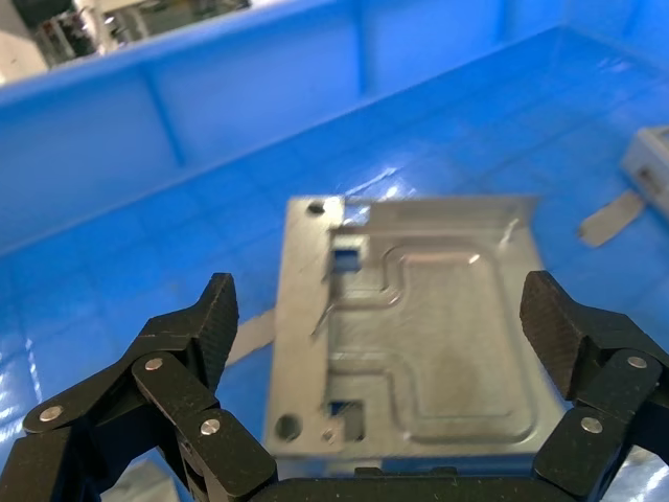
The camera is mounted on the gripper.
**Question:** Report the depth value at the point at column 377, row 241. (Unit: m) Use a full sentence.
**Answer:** The distance from the camera to the point at column 377, row 241 is 0.316 m.

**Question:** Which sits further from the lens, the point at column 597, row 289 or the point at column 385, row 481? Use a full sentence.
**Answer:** In this photo, of the point at column 385, row 481 and the point at column 597, row 289, the more distant one is the point at column 597, row 289.

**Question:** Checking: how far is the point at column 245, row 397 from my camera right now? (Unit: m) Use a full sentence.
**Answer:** From the viewpoint of this photo, the point at column 245, row 397 is 0.272 m away.

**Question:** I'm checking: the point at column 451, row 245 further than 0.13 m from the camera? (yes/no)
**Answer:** Yes

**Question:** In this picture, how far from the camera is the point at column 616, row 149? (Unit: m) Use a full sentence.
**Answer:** The estimated depth of the point at column 616, row 149 from the camera is 0.400 m.

